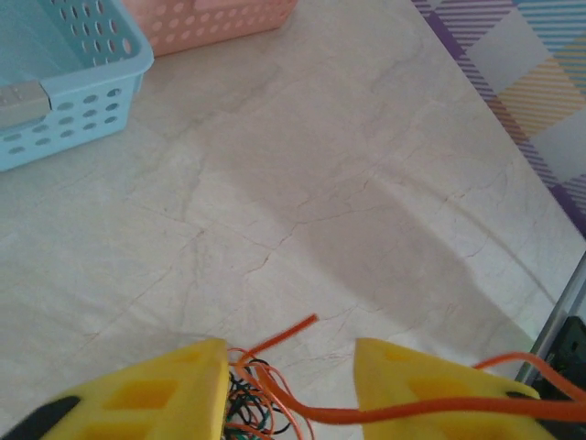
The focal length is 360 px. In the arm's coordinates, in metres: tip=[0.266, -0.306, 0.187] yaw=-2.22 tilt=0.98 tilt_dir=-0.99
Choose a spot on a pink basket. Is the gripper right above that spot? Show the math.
Pink basket: pixel (176, 25)
Going straight down, the gripper lands at: (173, 379)
Gap right in the image: about -0.038 m
Gap up in the image: about 0.251 m
Image right, in the arm's axes = (cos(yaw), sin(yaw)) = (cos(-2.22), sin(-2.22)) = (-0.605, -0.797)
Image up, in the arm's axes = (-sin(yaw), cos(yaw)) = (0.797, -0.605)
Move = gap right * image right + gap up * image up = -0.038 * (-0.605, -0.797) + 0.251 * (0.797, -0.605) = (0.223, -0.122) m
New position = tip + move = (0.266, -0.306) + (0.223, -0.122) = (0.489, -0.428) m
Distance to move = sqrt(0.223^2 + (-0.122)^2) = 0.254 m
Lined up (within 0.02 m)? 0.254 >= 0.02, so no
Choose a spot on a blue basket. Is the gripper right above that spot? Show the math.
Blue basket: pixel (76, 57)
Going straight down, the gripper lands at: (173, 379)
Gap right in the image: about -0.103 m
Gap up in the image: about 0.223 m
Image right, in the arm's axes = (cos(yaw), sin(yaw)) = (cos(-2.22), sin(-2.22)) = (-0.605, -0.797)
Image up, in the arm's axes = (-sin(yaw), cos(yaw)) = (0.797, -0.605)
Move = gap right * image right + gap up * image up = -0.103 * (-0.605, -0.797) + 0.223 * (0.797, -0.605) = (0.240, -0.053) m
New position = tip + move = (0.266, -0.306) + (0.240, -0.053) = (0.506, -0.359) m
Distance to move = sqrt(0.240^2 + (-0.053)^2) = 0.246 m
Lined up (within 0.02 m)? 0.246 >= 0.02, so no
